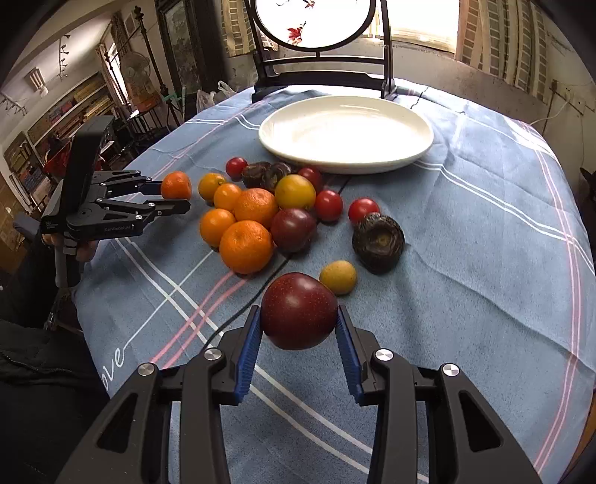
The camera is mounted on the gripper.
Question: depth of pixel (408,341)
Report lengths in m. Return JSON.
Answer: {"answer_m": 0.141}

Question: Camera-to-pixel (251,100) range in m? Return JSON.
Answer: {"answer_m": 0.522}

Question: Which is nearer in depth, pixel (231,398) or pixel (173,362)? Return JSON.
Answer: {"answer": "pixel (231,398)"}

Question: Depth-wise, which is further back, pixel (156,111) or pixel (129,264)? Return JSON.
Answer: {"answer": "pixel (156,111)"}

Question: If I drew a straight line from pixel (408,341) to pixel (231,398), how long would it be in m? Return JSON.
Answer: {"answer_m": 0.128}

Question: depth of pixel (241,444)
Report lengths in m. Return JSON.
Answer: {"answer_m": 0.110}

